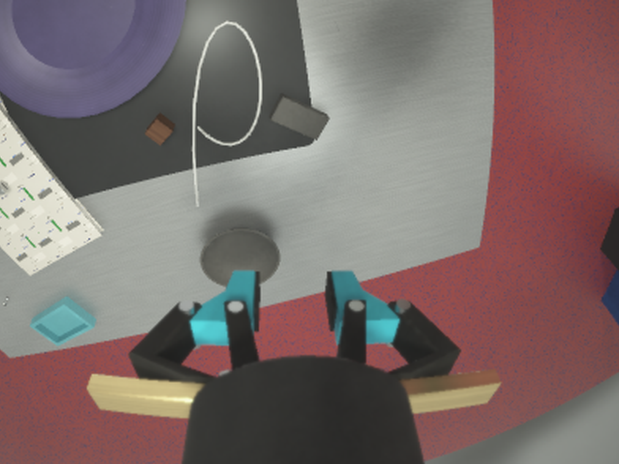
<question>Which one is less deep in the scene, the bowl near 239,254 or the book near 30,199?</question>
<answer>The book.</answer>
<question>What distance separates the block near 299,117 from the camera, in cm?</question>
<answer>36.5cm.</answer>
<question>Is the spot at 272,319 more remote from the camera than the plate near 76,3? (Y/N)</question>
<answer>Y.</answer>
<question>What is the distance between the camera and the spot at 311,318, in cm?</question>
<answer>160.3cm.</answer>
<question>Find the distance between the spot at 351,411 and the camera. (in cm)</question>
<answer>6.4cm.</answer>
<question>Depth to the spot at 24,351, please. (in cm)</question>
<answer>53.2cm.</answer>
